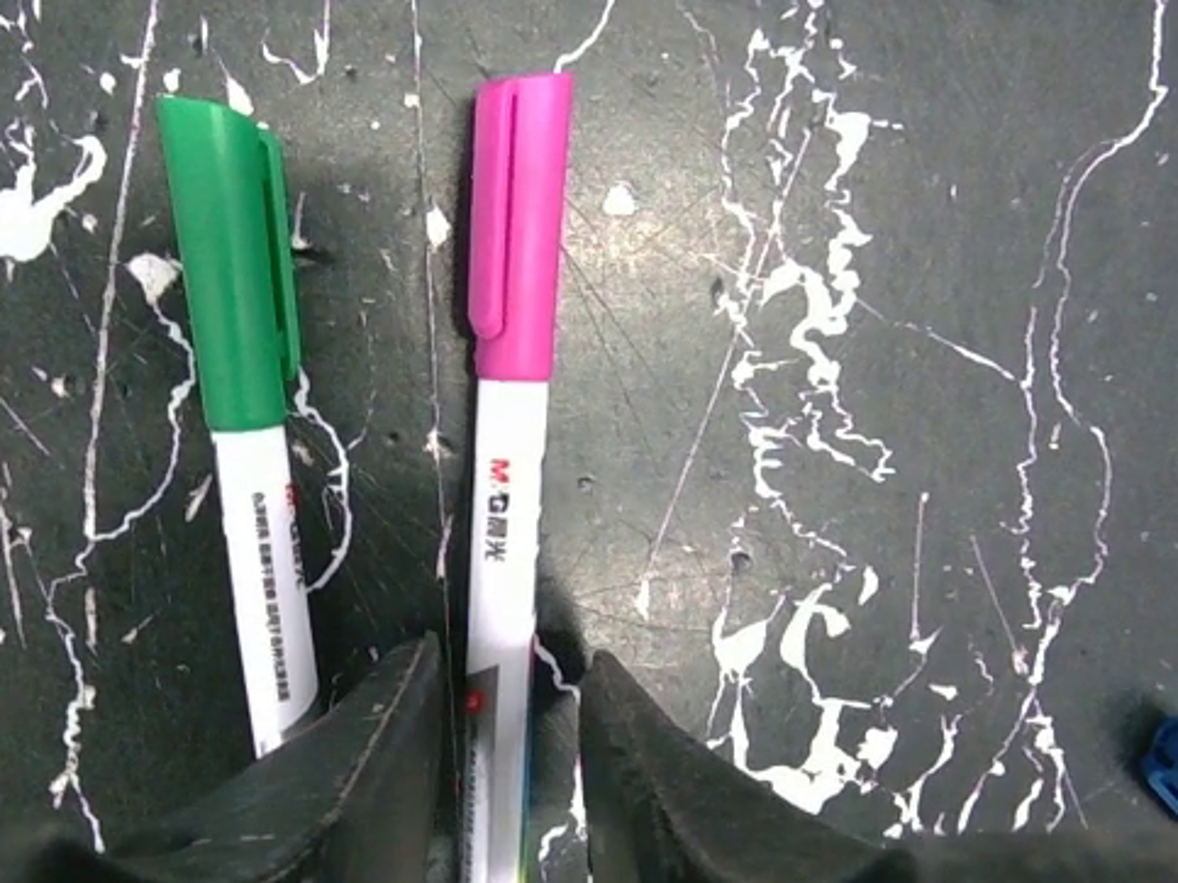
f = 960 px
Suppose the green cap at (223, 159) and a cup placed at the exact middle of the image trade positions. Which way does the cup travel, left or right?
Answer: Left
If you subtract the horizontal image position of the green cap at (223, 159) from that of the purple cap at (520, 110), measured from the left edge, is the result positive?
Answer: Yes
